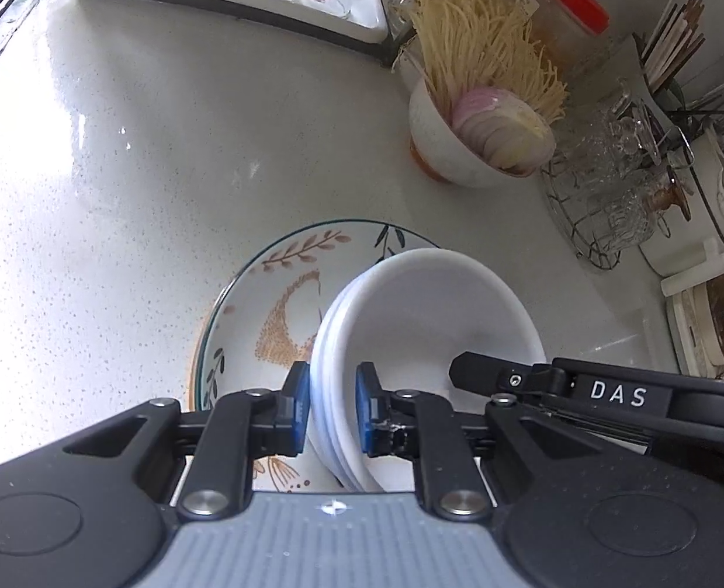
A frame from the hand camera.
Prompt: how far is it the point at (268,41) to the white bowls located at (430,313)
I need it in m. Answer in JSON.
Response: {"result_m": 0.269}

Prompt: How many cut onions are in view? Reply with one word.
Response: One

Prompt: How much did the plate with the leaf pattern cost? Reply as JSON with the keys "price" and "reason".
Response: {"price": null, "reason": "The photo doesn't show what the plate cost."}

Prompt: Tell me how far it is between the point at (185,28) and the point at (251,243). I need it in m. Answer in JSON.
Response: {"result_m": 0.193}

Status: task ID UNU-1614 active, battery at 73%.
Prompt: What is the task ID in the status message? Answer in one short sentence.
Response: The task ID is UNU-1614.

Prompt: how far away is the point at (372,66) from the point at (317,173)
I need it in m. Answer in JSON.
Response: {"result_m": 0.154}

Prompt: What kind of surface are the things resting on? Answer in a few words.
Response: A pale speckled countertop

